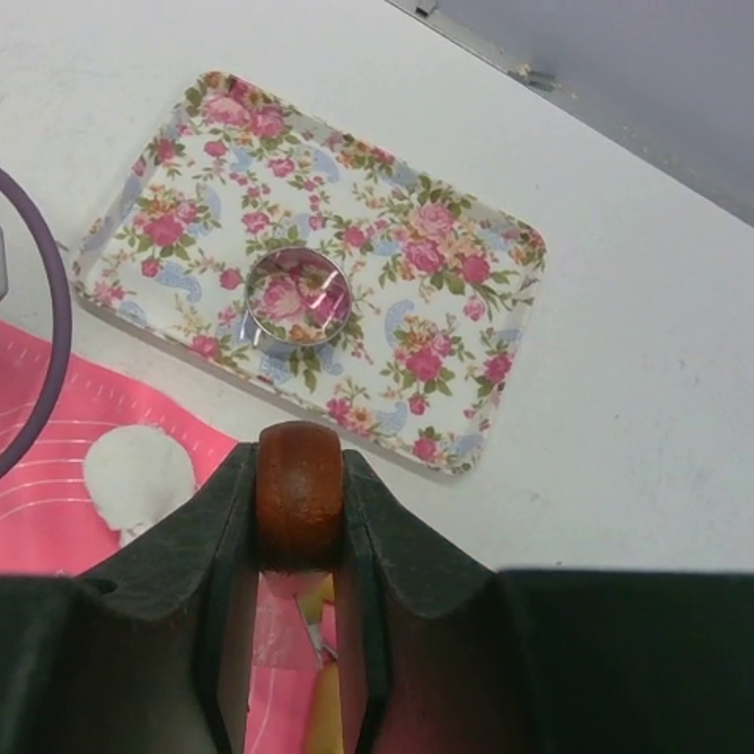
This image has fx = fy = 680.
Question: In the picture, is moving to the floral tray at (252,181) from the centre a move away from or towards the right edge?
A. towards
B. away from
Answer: B.

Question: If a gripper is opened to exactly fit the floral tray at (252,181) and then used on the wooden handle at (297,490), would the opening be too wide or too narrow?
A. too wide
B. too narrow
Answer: A.

